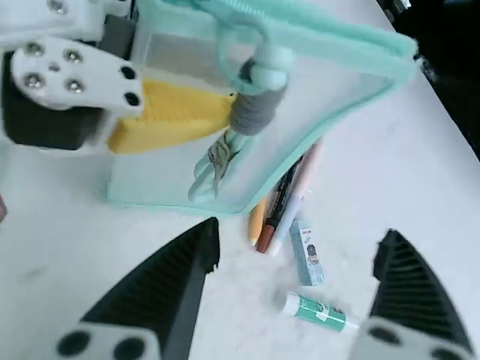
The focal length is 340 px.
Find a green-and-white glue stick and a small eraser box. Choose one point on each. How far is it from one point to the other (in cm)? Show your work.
Green-and-white glue stick: at (314, 312), depth ~ 29.1 cm
Small eraser box: at (307, 244), depth ~ 32.1 cm
Gap across the image ~ 5.3 cm
Depth gap = 32.1 - 29.1 = 3.0 cm
Straight-line distance = sqrt(gap across the image**2 + depth gap**2) = sqrt(5.3**2 + 3.0**2) = 6.1 cm
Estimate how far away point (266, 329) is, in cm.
29.1
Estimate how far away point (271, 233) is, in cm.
31.4
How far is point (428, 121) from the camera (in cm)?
43.2
